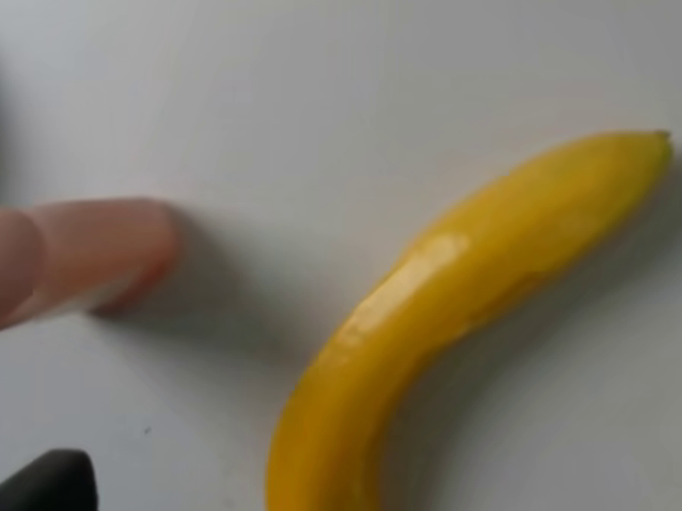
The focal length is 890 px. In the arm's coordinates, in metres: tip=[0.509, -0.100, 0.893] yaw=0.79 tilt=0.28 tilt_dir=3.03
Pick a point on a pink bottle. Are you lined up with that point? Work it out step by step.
Pink bottle: at (55, 264)
Spot straight below the gripper: (514, 273)
Error right in the picture ≈ -0.120 m
Error up in the picture ≈ 0.006 m
Picture right, in the arm's axes = (cos(yaw), sin(yaw)) = (cos(0.79), sin(0.79)) = (0.704, 0.710)
Picture up, in the arm's axes = (-sin(yaw), cos(yaw)) = (-0.710, 0.704)
Move = error right · picture right + error up · picture up = -0.120 · (0.704, 0.710) + 0.006 · (-0.710, 0.704) = (-0.089, -0.081) m
Target = tip + move = (0.509, -0.100) + (-0.089, -0.081) = (0.420, -0.181) m
Distance to move = √((-0.089)² + (-0.081)²) = 0.120 m
Lined up (within 0.02 m)? 0.120 ≥ 0.02, so no
